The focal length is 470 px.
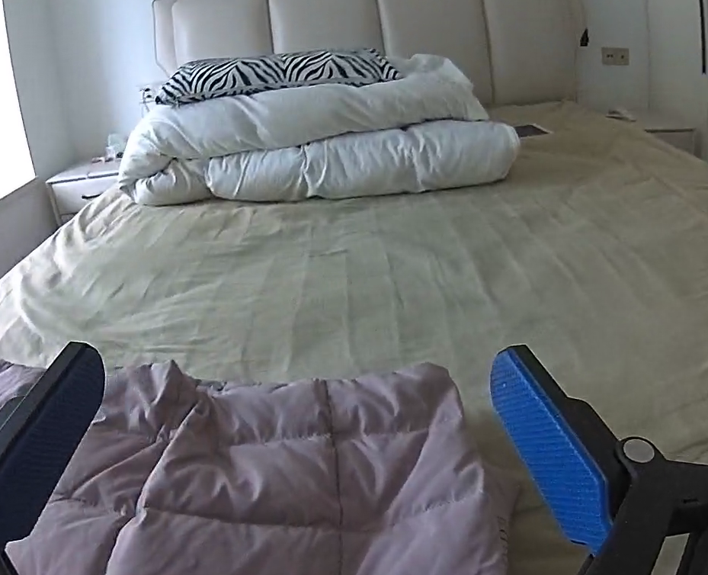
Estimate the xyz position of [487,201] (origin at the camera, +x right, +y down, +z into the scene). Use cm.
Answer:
(27.6, -16.8, 92.5)

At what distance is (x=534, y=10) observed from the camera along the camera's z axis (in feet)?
5.264

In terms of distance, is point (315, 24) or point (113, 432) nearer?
point (113, 432)

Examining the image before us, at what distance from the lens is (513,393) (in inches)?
4.20

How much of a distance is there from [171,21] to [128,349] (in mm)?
1630

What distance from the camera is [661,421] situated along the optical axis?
15.41 inches

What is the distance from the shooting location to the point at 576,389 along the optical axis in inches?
18.19

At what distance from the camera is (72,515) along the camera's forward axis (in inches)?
10.21

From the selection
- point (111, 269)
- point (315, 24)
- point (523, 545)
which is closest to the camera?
point (523, 545)

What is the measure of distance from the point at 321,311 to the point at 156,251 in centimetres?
39.1

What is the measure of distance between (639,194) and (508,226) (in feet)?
1.183

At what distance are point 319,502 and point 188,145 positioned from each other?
0.908 m

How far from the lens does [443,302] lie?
25.29 inches

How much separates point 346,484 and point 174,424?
0.453ft

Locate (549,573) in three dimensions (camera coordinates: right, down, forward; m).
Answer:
(0.157, 0.226, 0.292)

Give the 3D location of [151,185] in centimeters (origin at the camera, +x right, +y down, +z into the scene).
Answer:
(-48.1, -23.4, 102.0)

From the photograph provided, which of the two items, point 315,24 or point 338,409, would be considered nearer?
point 338,409

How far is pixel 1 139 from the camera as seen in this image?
1.550 meters

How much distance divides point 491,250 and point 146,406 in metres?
0.586

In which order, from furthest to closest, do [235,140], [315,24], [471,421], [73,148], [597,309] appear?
1. [73,148]
2. [315,24]
3. [235,140]
4. [597,309]
5. [471,421]

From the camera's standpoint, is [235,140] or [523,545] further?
[235,140]

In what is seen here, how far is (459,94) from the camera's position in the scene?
0.947 metres

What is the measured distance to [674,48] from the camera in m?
1.651
